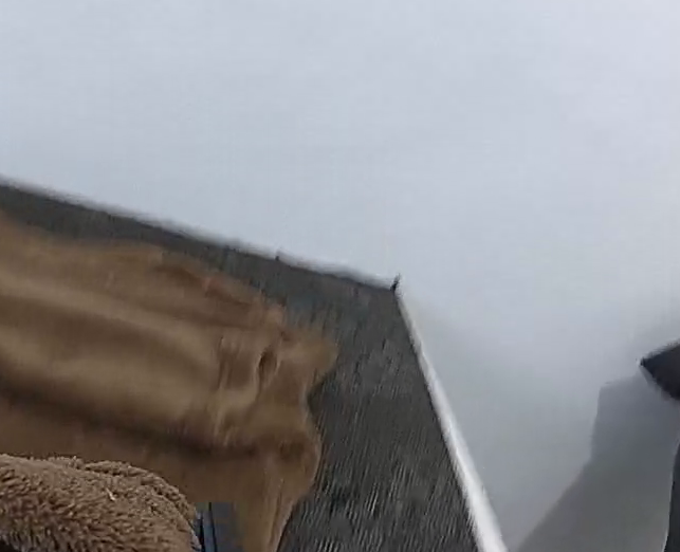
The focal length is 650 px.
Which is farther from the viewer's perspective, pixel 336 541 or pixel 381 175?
pixel 381 175

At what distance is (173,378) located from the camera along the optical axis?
1.245 ft

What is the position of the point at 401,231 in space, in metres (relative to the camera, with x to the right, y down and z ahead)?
(0.077, -0.055, 0.804)

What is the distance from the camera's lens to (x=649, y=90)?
0.77 m

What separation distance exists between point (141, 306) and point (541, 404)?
633 millimetres

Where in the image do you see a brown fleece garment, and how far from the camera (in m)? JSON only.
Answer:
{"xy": [36, 336], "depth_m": 0.372}

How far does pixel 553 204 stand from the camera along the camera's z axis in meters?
0.81

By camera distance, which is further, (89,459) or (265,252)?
(265,252)

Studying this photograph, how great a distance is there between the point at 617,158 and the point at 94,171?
66.3 cm

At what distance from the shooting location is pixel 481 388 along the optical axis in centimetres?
89.1

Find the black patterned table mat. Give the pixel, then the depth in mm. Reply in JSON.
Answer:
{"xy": [374, 453], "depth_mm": 424}

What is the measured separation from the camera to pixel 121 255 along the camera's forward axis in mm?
586

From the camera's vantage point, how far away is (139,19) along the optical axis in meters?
0.68

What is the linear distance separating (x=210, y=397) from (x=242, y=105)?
0.45 meters

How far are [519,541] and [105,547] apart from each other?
1.05 meters

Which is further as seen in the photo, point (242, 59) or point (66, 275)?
point (242, 59)

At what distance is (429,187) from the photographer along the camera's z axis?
2.585 feet

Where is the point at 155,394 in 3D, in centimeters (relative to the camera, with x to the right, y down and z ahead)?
(-10.4, 6.8, 35.5)

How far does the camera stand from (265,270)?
0.71m
